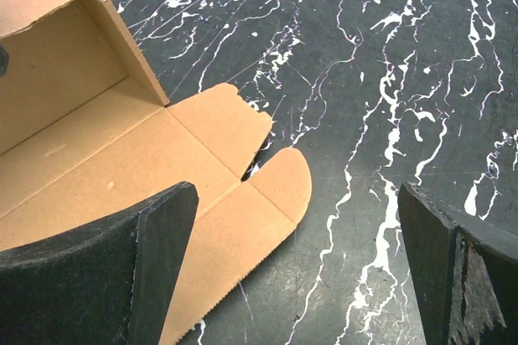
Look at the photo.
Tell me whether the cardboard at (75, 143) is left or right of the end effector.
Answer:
left
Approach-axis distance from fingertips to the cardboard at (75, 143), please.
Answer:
88 millimetres
